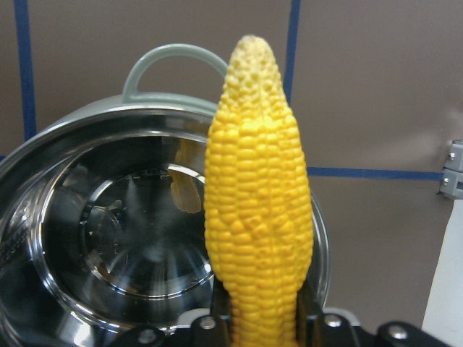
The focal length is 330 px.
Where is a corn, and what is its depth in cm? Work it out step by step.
Position in the image: (257, 207)
Endpoints: (205, 193), (309, 190)
Apparent size = sqrt((309 - 205)^2 + (193 - 190)^2) = 104 px
True size: about 4.2 cm
Distance from the camera = focal length * true size / apparent size = 330 * 4.2 / 104 = 13.3 cm
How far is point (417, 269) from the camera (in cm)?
44.2
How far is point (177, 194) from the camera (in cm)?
30.5
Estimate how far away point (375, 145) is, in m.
0.383
